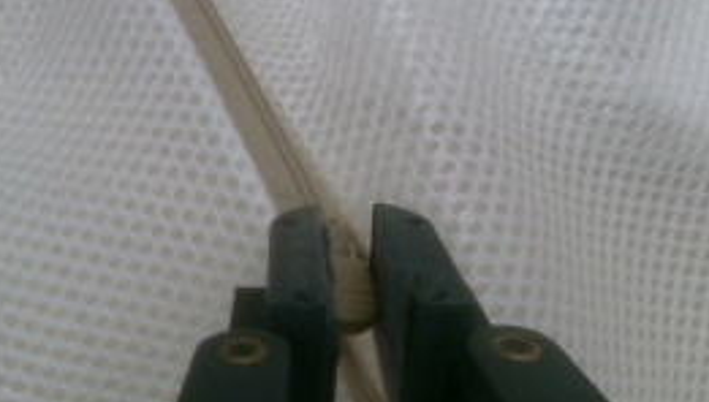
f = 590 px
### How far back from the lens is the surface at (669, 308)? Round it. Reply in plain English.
The depth is 13 centimetres.

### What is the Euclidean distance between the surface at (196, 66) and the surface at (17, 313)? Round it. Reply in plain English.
They're about 5 centimetres apart.

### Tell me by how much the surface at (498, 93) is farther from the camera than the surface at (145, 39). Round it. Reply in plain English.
Depth difference is 2 centimetres.

